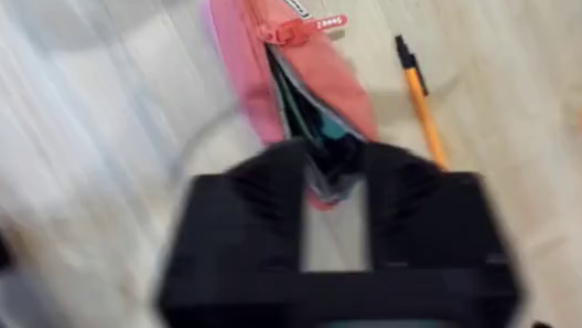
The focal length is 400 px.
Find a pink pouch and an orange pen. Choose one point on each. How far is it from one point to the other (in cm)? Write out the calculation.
Pink pouch: at (252, 35), depth ≈ 28.6 cm
Orange pen: at (413, 77), depth ≈ 38.7 cm
Offset across the image ≈ 13.6 cm
Depth offset = 38.7 - 28.6 = 10.1 cm
Straight-line distance = √(offset across the image² + depth offset²) = √(13.6² + 10.1²) = 16.9 cm
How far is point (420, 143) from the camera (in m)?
0.404
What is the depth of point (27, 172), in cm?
36.8
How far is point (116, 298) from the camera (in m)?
0.388
